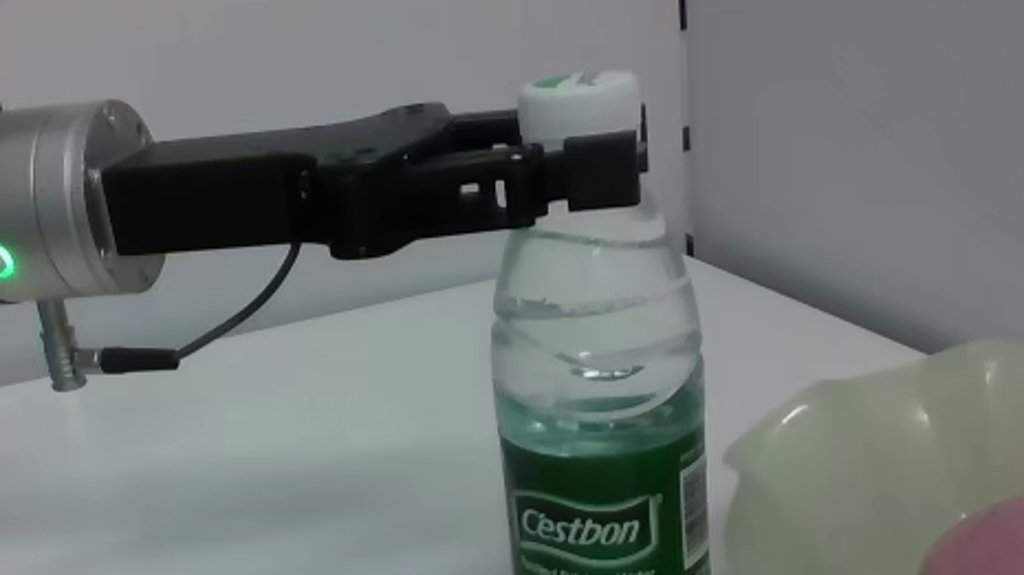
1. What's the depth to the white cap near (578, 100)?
0.338m
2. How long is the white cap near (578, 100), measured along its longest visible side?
0.030m
